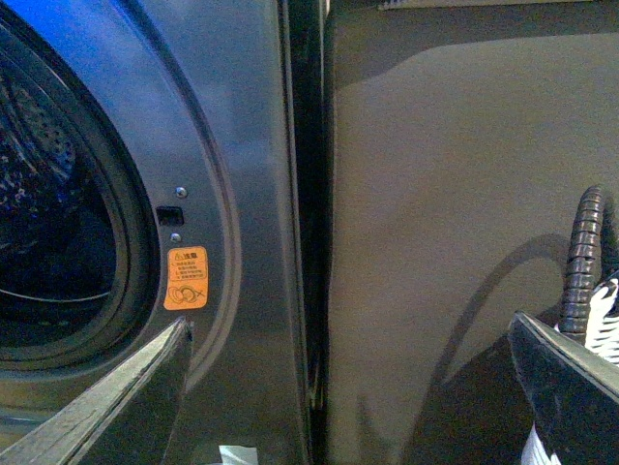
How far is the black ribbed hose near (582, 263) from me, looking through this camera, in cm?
16.9 centimetres
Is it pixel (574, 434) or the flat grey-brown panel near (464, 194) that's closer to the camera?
pixel (574, 434)
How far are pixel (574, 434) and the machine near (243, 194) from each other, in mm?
222 millimetres
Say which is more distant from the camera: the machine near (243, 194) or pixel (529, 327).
the machine near (243, 194)
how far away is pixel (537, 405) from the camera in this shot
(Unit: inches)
3.5 inches
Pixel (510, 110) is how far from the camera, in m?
0.237 metres
